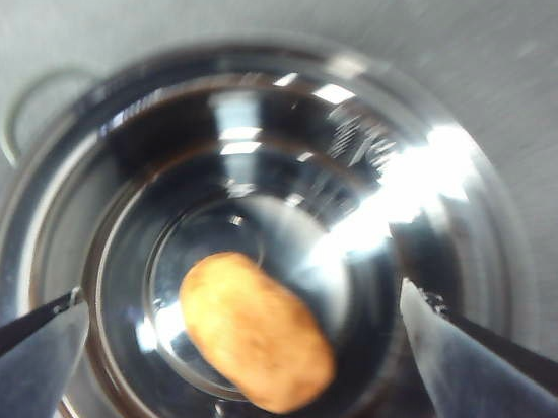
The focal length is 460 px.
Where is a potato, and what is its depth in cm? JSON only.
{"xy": [249, 326], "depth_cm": 22.2}
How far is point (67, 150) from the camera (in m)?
0.215
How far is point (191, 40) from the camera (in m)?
0.381
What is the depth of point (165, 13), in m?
0.387
